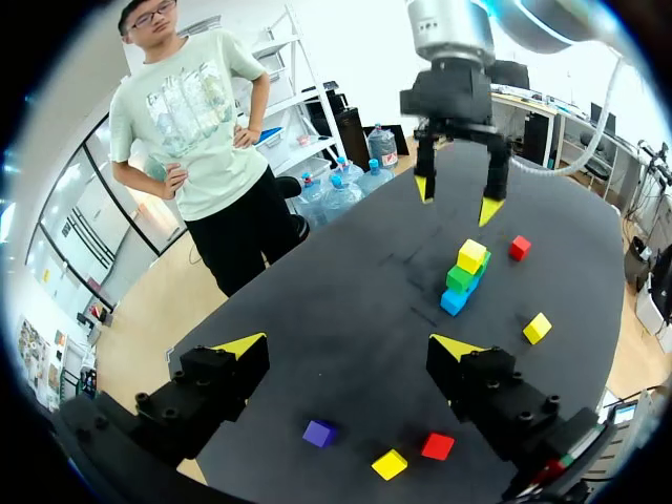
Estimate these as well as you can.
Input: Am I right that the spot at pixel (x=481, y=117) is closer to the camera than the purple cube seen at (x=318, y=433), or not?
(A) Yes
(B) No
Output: (A)
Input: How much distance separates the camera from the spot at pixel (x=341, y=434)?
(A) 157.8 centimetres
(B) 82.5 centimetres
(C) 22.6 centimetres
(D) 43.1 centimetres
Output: (C)
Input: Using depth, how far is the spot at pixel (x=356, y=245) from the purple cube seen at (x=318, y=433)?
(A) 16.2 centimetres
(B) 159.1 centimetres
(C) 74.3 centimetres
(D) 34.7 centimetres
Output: (D)
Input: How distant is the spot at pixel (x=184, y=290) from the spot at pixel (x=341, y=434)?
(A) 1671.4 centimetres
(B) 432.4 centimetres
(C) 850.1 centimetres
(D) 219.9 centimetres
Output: (D)
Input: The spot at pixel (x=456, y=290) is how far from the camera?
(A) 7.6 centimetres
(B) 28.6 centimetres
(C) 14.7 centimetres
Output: (B)
